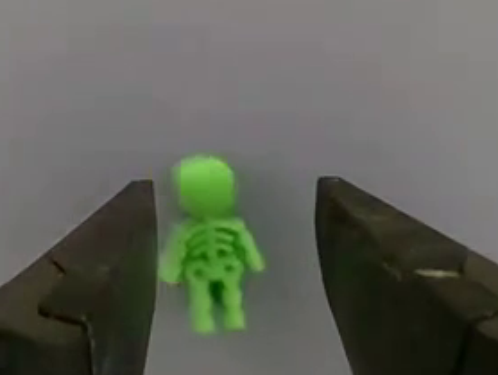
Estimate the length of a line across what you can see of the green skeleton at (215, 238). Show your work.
Real size ≈ 3.5 cm
Edges: (202, 332), (226, 162)
Apparent size = √((226 - 202)² + (332 - 162)²) = 172 px
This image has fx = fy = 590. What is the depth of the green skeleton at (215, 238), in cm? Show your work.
Depth = focal length · real size / apparent size = 590 · 3.5 / 172 = 12.0 cm
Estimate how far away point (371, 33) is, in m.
0.13
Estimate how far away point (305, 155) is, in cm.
12.7
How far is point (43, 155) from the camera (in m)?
0.13
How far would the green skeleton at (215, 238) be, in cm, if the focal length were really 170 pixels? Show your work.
Depth = focal length · real size / apparent size = 170 · 3.5 / 172 = 3.5 cm
